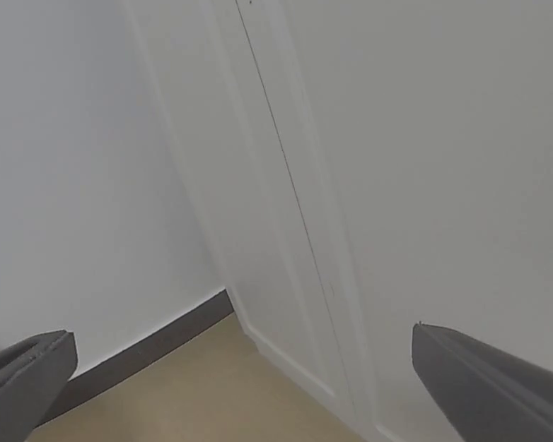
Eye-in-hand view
Q: Please determine how far apart the surface at <78, 169> and the surface at <394, 232> are. Measure in centimeters. Leave out the unit.
A: 75.9
Q: Which one is deeper in the image, the surface at <78, 169> or the surface at <245, 76>?
A: surface at <78, 169>
Q: Camera distance of the surface at <97, 254>, in centimeters? Leave out the unit.
A: 88.1
